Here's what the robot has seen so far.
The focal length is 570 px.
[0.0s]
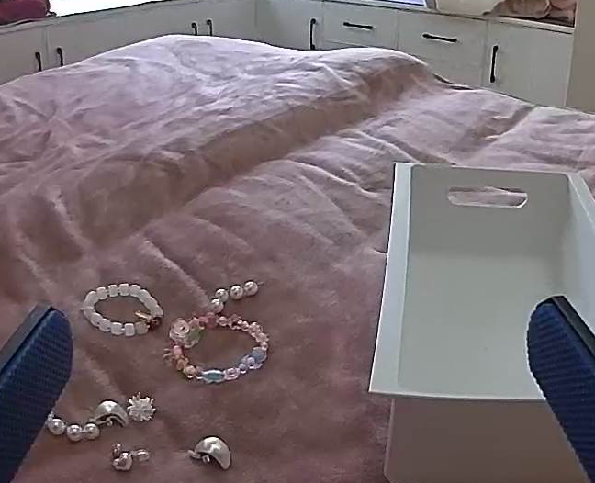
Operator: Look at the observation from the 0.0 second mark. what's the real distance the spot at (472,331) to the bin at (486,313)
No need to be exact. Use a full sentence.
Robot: From the spot at (472,331) to the bin at (486,313) it is 1 in.
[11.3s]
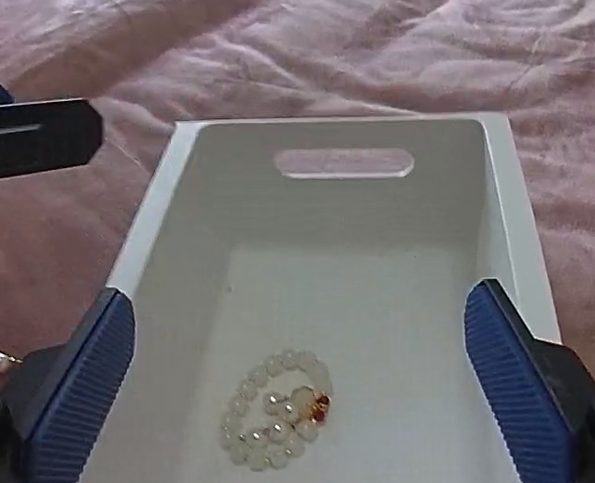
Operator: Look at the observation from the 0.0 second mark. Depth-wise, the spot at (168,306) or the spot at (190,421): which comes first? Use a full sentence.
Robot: In the depth comparison of the spot at (168,306) and the spot at (190,421), the closer one is the spot at (190,421).
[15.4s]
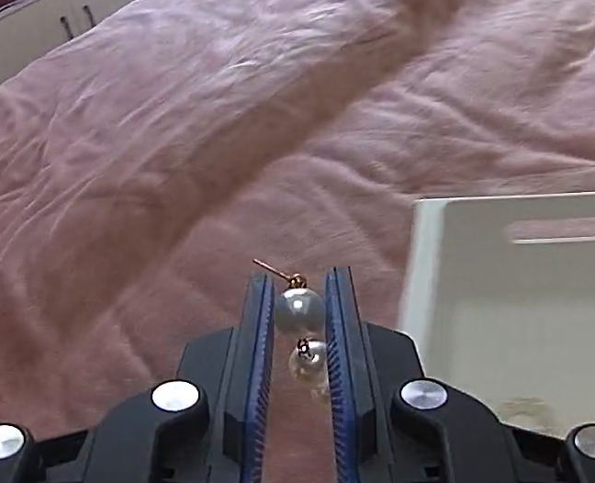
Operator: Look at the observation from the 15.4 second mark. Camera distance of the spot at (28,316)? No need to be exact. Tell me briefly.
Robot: The camera depth at the spot at (28,316) is 17 in.
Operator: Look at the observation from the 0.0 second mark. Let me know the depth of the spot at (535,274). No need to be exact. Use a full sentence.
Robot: The estimated depth of the spot at (535,274) from the camera is 21 in.
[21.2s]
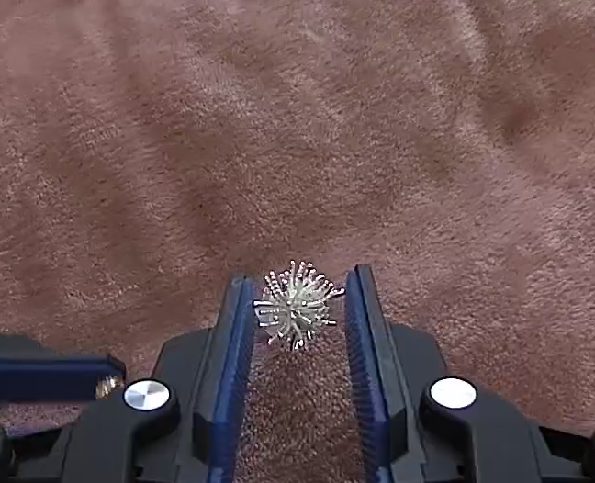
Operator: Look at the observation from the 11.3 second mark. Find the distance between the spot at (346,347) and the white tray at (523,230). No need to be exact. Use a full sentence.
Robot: Measured point to point, the spot at (346,347) and the white tray at (523,230) are 5 in apart.
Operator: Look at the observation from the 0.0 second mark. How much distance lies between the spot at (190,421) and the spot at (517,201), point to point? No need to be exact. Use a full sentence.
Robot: The distance of the spot at (190,421) from the spot at (517,201) is about 14 in.
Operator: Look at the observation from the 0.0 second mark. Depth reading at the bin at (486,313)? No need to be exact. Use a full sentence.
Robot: The z-distance from the camera to the bin at (486,313) is 19 in.
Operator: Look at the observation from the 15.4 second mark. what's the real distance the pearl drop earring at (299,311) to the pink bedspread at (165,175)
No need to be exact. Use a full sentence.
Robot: A string stretched from the pearl drop earring at (299,311) to the pink bedspread at (165,175) would measure 17 in.
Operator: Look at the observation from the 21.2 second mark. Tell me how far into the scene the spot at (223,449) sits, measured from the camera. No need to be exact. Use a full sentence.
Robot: Along the camera's viewing axis, the spot at (223,449) is 3 in out.
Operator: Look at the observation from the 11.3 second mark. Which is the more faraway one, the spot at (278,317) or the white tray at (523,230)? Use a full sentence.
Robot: From the camera's viewpoint, the farther of the spot at (278,317) and the white tray at (523,230) is the spot at (278,317).
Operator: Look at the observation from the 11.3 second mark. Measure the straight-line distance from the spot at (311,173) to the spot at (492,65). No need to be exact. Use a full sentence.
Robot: Going straight from the spot at (311,173) to the spot at (492,65) covers 11 in.
